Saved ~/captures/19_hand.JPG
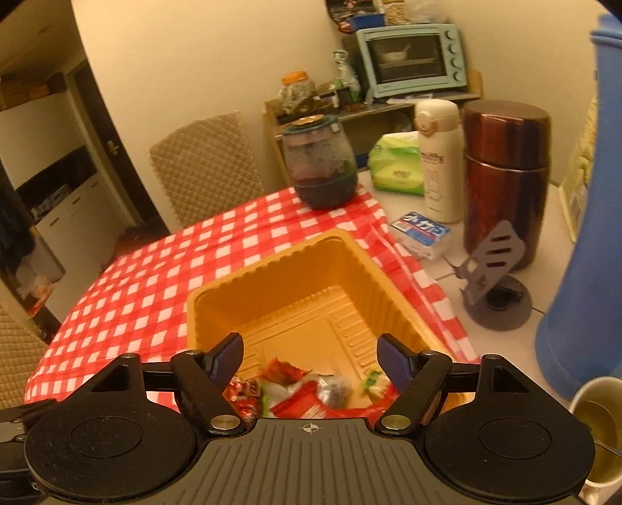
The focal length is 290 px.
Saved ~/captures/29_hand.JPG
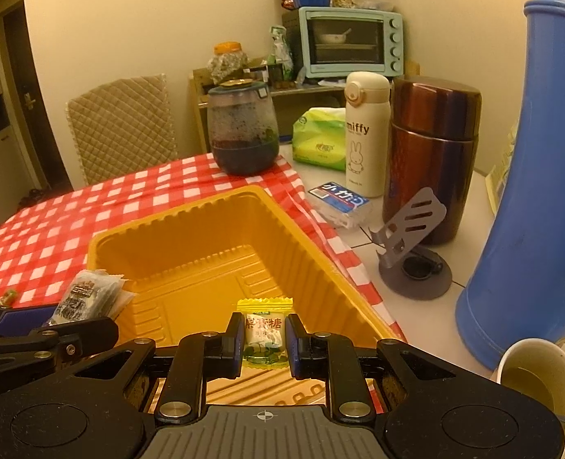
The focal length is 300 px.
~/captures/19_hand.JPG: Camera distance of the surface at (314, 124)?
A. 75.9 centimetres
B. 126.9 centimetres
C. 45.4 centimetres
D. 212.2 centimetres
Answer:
C
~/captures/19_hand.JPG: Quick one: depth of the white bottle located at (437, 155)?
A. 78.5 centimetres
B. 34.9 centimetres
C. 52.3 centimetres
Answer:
B
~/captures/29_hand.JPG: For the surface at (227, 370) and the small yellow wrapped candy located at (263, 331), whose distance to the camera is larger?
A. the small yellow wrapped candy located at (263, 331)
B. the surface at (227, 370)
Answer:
A
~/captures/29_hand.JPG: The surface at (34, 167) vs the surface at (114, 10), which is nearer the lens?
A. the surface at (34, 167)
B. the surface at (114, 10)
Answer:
B
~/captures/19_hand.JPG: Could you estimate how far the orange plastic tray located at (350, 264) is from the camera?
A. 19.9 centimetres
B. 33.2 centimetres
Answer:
B
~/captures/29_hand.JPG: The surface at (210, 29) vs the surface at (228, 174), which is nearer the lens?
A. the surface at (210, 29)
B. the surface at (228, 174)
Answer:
B
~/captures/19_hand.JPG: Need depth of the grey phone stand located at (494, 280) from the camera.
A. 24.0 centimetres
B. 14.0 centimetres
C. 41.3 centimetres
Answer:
A
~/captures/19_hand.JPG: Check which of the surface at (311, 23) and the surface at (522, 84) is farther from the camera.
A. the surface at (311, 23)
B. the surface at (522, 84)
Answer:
A
